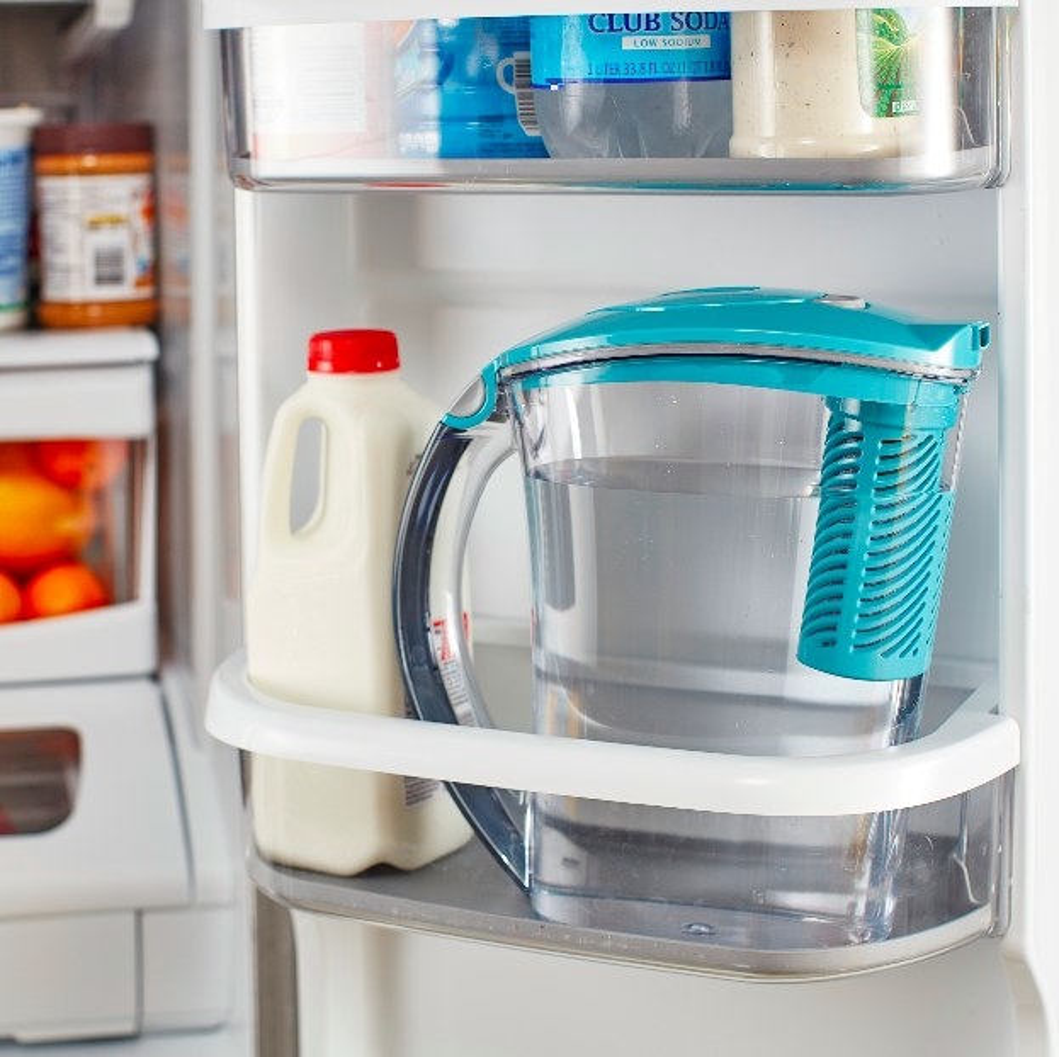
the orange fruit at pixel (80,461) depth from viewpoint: 72.2 inches
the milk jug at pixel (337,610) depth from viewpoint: 45.5 inches
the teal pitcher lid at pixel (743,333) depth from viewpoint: 40.6 inches
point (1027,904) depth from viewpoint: 42.4 inches
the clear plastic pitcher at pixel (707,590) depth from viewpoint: 41.9 inches
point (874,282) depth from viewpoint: 45.2 inches
